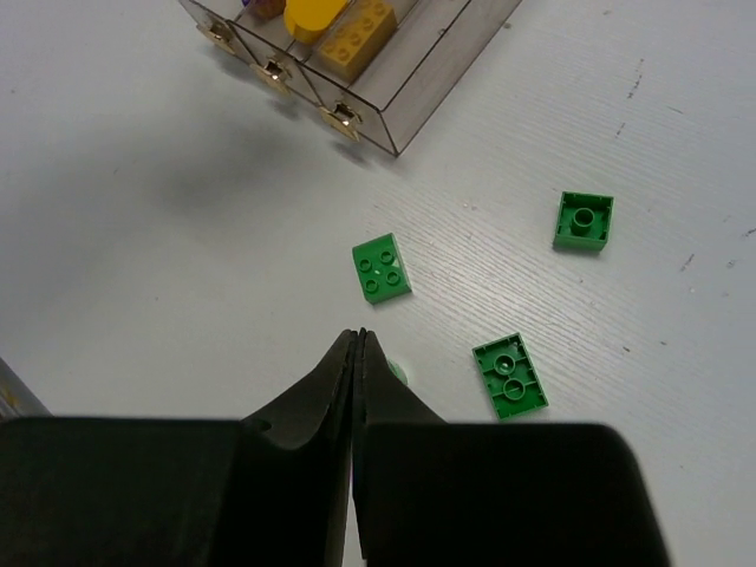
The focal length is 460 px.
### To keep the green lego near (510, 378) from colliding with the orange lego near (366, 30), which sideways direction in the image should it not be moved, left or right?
left

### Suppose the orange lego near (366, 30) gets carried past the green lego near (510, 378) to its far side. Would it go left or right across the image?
right

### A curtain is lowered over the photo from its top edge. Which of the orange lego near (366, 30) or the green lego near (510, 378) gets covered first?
the orange lego

